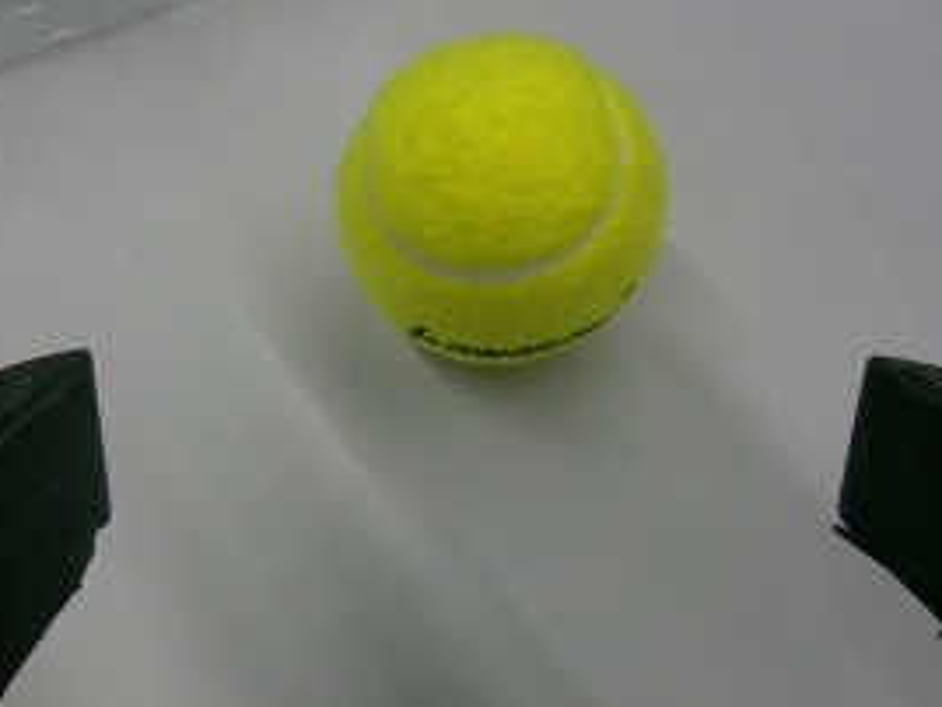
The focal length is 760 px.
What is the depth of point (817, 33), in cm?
23.6
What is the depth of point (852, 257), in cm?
19.3
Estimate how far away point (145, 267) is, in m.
0.188
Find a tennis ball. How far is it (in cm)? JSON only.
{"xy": [499, 183], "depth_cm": 12.7}
